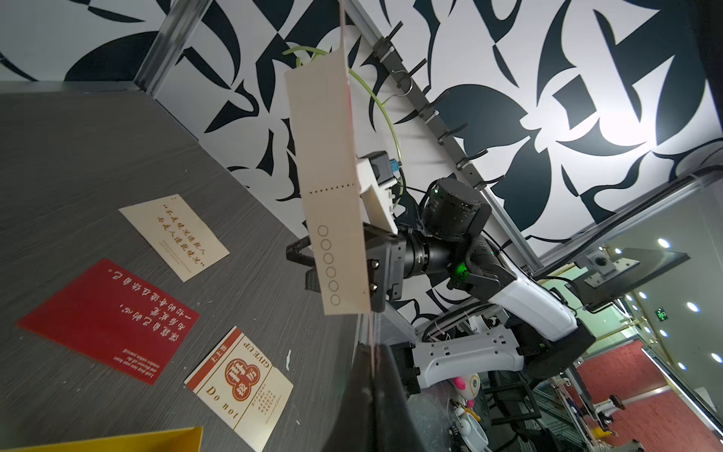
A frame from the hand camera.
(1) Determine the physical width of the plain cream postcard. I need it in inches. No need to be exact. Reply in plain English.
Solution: It's about 4 inches across.
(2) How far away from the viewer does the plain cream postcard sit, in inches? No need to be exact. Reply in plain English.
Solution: It's roughly 17 inches from the lens.
